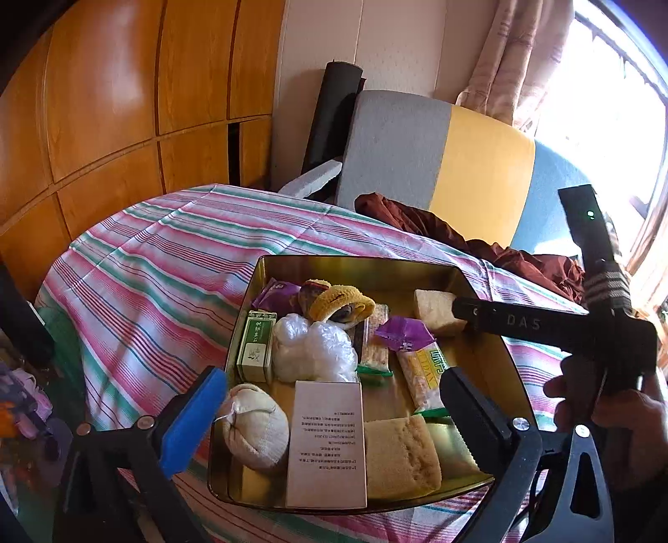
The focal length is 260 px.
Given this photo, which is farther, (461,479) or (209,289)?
(209,289)

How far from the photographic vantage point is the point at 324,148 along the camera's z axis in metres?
0.988

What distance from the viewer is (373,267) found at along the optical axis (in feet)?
1.101

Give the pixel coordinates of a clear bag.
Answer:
(311, 351)

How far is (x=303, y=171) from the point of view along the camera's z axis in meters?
1.098

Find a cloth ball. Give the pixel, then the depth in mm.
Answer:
(254, 425), 137 mm

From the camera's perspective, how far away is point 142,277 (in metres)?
0.315

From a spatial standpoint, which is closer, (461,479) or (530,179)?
(461,479)

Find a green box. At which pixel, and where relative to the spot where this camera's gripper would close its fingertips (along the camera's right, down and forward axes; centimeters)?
(254, 348), offset (-7.3, 1.9, 10.0)

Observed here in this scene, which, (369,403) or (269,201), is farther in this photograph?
(269,201)

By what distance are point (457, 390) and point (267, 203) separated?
1.809 feet

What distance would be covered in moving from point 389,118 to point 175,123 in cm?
78.7

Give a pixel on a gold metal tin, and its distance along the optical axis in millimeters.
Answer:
[358,267], 335 millimeters

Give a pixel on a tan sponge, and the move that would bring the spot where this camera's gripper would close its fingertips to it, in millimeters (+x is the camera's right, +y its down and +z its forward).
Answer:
(434, 311), offset (121, -11, 156)

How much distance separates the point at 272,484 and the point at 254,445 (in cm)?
7.5

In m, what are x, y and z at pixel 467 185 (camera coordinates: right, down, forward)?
(0.513, -0.406, 0.817)

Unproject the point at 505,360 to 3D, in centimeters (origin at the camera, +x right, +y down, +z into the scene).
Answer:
(18.7, 7.3, 22.4)

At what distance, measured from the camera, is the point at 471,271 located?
0.425m

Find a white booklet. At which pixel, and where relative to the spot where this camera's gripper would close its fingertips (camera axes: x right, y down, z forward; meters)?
(328, 442), offset (-0.002, 0.065, 0.018)

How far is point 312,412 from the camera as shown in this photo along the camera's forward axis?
0.544 feet

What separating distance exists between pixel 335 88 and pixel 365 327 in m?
1.086

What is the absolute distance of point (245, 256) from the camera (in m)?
0.385

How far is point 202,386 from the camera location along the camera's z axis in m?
0.088
